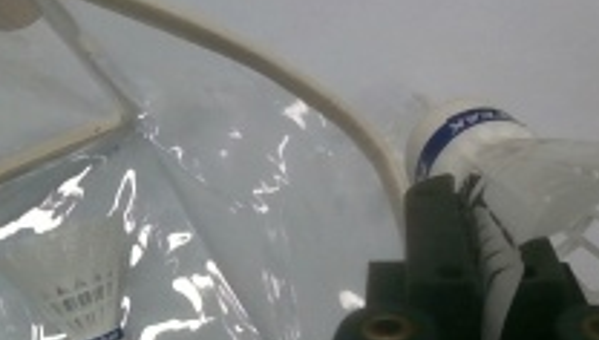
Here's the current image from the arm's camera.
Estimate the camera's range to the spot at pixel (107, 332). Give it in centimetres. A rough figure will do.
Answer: 33
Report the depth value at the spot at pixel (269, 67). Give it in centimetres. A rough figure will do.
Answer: 19
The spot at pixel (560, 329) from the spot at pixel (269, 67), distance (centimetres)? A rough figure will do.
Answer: 13
